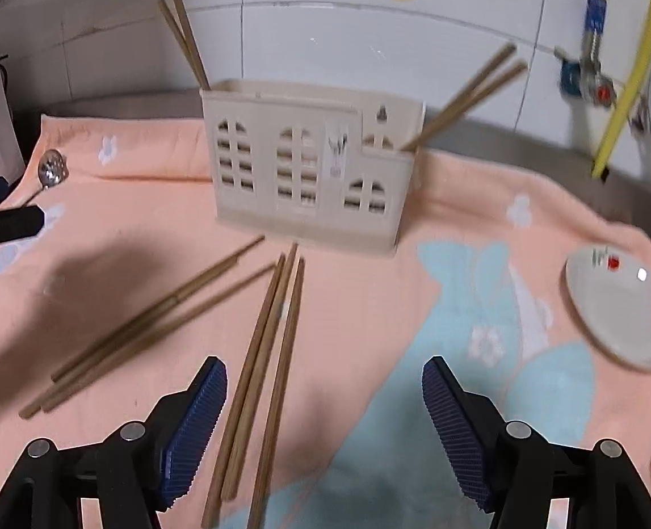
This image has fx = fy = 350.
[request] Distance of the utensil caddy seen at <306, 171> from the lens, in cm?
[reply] 29.0
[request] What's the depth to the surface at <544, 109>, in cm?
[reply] 31.6
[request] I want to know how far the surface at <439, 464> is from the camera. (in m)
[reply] 0.187
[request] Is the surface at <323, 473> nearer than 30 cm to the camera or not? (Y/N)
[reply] Y
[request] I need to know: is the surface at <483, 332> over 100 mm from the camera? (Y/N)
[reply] Y
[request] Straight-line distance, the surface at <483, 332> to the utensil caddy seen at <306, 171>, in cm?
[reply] 20.3
